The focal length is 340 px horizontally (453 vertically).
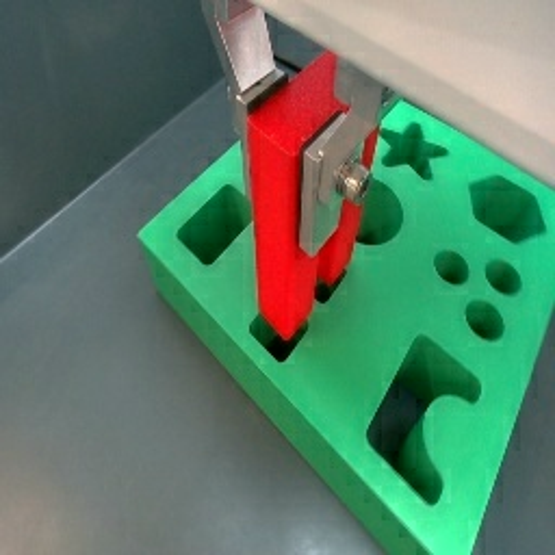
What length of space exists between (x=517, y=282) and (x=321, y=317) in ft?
0.421

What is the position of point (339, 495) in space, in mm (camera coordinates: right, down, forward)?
(39, 94, 192)

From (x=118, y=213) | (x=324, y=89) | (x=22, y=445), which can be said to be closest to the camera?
(x=324, y=89)

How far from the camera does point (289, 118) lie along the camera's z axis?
120 millimetres

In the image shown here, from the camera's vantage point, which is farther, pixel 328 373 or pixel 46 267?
pixel 46 267

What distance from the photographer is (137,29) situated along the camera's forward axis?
12.41 inches

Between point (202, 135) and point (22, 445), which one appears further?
point (202, 135)

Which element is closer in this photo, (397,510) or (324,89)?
(324,89)

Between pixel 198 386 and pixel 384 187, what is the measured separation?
17.3 centimetres

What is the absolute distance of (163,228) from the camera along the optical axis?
0.232 m

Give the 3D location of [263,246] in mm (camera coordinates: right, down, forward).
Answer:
(-4, -10, 151)

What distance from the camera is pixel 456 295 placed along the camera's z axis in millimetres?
206

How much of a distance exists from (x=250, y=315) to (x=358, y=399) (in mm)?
70

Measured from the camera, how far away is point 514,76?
59 millimetres

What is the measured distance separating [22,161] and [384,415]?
1.048 feet

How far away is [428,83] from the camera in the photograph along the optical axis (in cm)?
6.8

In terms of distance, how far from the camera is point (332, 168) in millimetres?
112

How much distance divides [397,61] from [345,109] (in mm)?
48

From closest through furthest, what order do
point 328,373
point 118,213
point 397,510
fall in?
point 397,510 < point 328,373 < point 118,213

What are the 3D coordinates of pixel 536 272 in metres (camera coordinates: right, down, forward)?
(0.168, -0.002, 0.213)

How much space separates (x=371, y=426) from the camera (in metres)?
0.217

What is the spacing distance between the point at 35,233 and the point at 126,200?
0.080 meters

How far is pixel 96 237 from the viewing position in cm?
29.6
